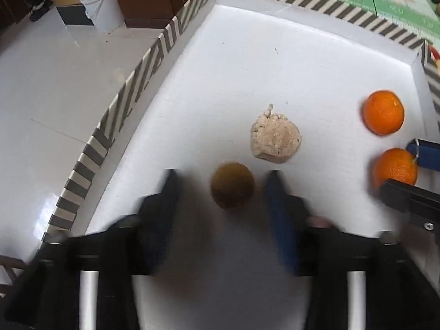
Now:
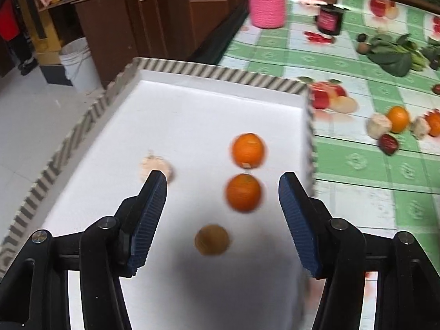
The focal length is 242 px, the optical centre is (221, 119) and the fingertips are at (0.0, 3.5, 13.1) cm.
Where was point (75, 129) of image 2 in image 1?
[138, 69]
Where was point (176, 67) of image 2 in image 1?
out of view
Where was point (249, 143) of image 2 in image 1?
[394, 105]
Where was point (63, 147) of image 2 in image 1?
[118, 100]
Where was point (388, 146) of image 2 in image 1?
out of view
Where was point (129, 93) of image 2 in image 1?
[203, 20]
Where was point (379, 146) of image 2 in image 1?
out of view
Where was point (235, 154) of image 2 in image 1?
[374, 117]
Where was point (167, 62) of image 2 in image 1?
out of view
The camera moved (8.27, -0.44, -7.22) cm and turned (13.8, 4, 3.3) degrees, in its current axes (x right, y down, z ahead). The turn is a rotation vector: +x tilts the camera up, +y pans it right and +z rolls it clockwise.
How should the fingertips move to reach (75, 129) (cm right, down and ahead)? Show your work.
In image 1: (138, 69)
Lens distortion: too large to triangulate
Estimated depth ≈ 20.5 cm
Right of the camera ≈ -14.2 cm
Down from the camera ≈ 0.9 cm
From the fingertips = (right, down, depth) - fingertips = (-14.2, 0.9, 20.5) - (0.0, 3.5, 13.1) = (-14.2, -2.6, 7.4) cm
Would closing now pinch that exact spot? no
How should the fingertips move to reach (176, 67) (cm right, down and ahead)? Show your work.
In image 1: out of view, so can't triangulate
Estimated depth ≈ 29.5 cm
Right of the camera ≈ -5.7 cm
Down from the camera ≈ -6.5 cm
From the fingertips = (right, down, depth) - fingertips = (-5.7, -6.5, 29.5) - (0.0, 3.5, 13.1) = (-5.7, -10.0, 16.4) cm
Would closing now pinch that exact spot? no
